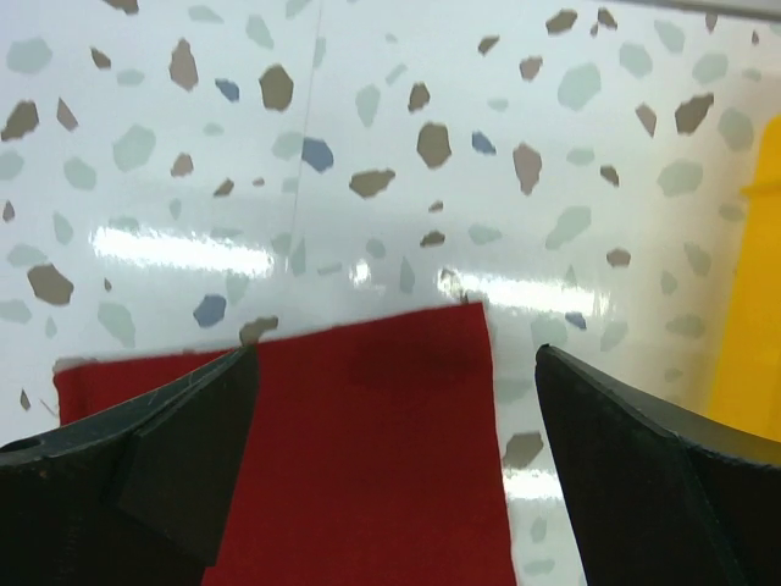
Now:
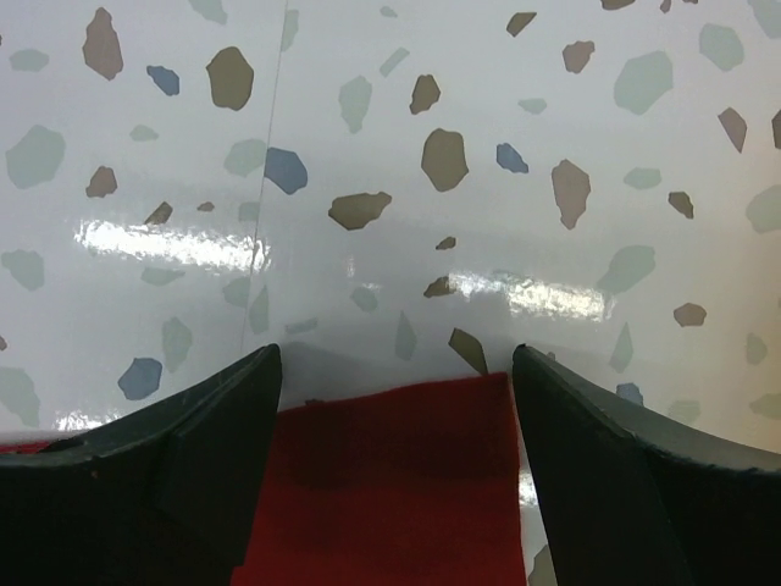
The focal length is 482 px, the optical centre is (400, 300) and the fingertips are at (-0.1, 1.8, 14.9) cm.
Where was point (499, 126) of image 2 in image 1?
[474, 119]
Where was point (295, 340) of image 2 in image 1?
[324, 280]
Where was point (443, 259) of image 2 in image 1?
[434, 218]
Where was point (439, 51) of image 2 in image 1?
[429, 66]
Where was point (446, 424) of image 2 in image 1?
[437, 340]
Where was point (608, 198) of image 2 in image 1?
[555, 172]
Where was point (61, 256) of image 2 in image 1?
[152, 221]
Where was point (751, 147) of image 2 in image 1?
[660, 132]
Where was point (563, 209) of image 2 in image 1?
[522, 180]
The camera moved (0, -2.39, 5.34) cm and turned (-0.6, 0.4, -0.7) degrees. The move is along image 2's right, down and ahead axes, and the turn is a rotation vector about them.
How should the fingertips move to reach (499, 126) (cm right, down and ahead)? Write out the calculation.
In image 1: (474, 119)
Lens distortion: small
With the camera's turn undone = (474, 119) rotated by (0.6, -0.4, 0.7) degrees = (473, 114)
Disparity in x = 473 − 499 = -26 px
Pixels from centre = 473 − 400 = 73 px
Depth = (focal length × move right − pixels from centre × move ahead) ÷ disparity = (482 × 0 − 73 × 5.34) ÷ (-26) = (0 − 389.82) ÷ (-26) = -389.82 ÷ (-26) = 15.0 cm
Right of the camera = (x − centre x) × depth ÷ focal length = (499 − 400) × 15.0 ÷ 482 = 3.1 cm
Down from the camera = (y − centre y) × depth ÷ focal length = (126 − 300) × 15.0 ÷ 482 = -5.4 cm
Offset = (right, down, depth) − fingertips = (3.1, -5.4, 15.0) − (-0.1, 1.8, 14.9) = (3.2, -7.2, 0.1) cm
Between the fingers? no
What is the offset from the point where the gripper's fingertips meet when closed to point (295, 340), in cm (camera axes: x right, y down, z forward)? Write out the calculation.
In image 1: (324, 280)
Lens distortion: small
With the camera's turn undone = (324, 280) rotated by (0.6, -0.4, 0.7) degrees = (321, 274)
Disparity in y = 274 − 340 = -66 px
Pixels from centre = 274 − 300 = -26 px
Depth = (focal length × move down − pixels from centre × move ahead) ÷ disparity = (482 × (-2.39) − (-26) × 5.34) ÷ (-66) = (-1151.98 − (-138.84)) ÷ (-66) = -1013.14 ÷ (-66) = 15.4 cm
Right of the camera = (x − centre x) × depth ÷ focal length = (295 − 400) × 15.4 ÷ 482 = -3.4 cm
Down from the camera = (y − centre y) × depth ÷ focal length = (340 − 300) × 15.4 ÷ 482 = 1.3 cm
Offset = (right, down, depth) − fingertips = (-3.4, 1.3, 15.4) − (-0.1, 1.8, 14.9) = (-3.3, -0.5, 0.5) cm
Between the fingers? maybe
